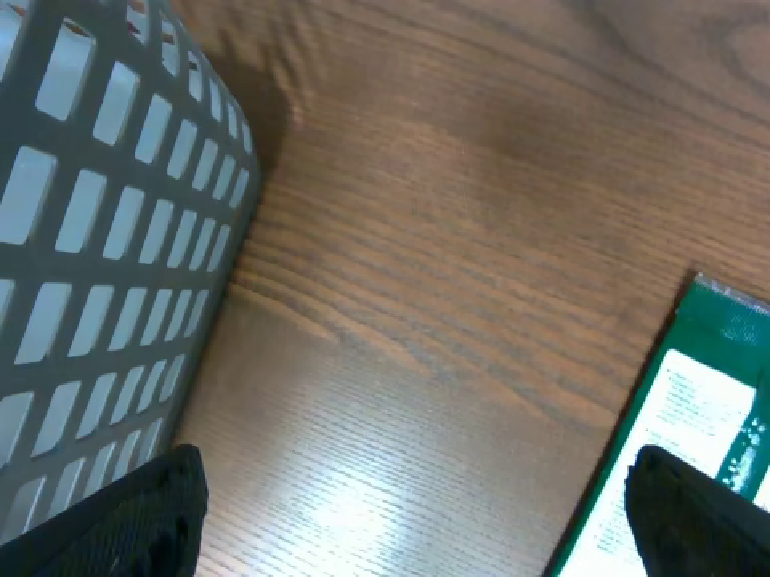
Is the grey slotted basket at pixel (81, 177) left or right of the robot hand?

left

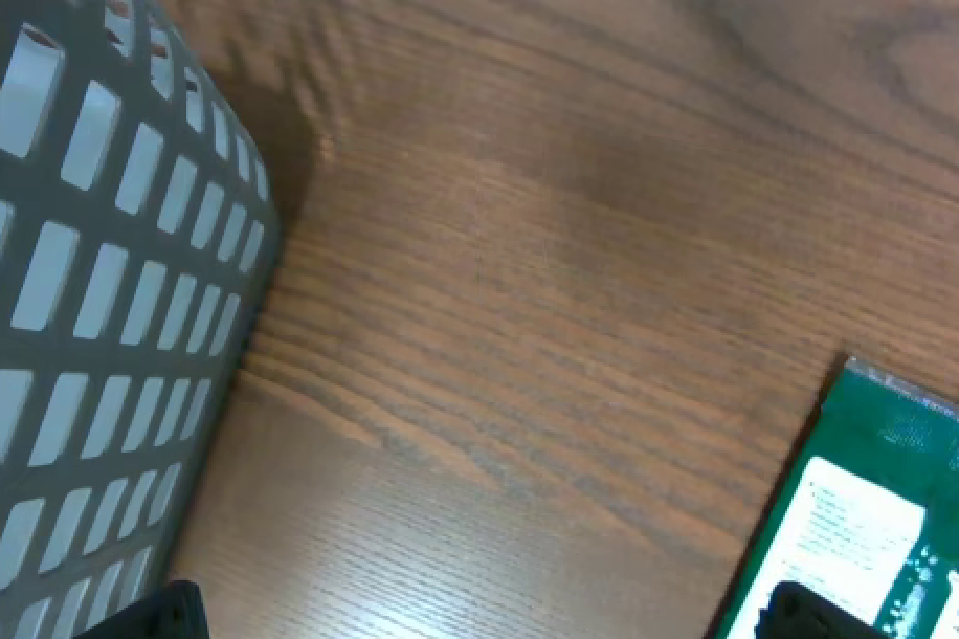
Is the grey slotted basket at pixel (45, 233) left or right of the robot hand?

left

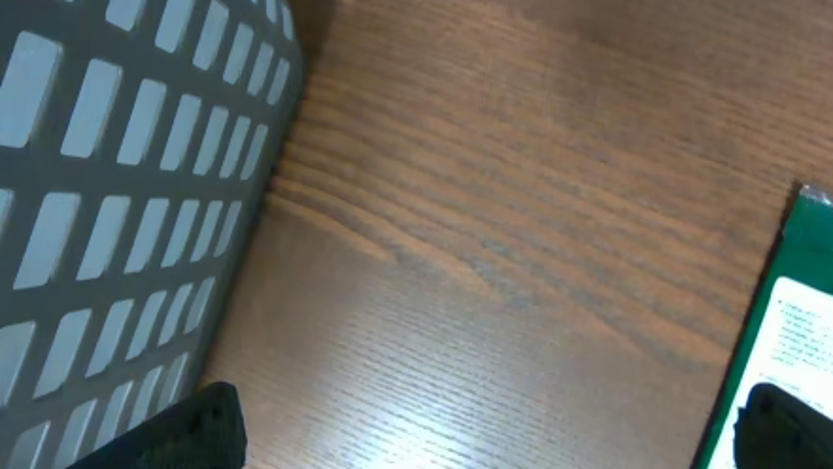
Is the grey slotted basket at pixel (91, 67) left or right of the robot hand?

left

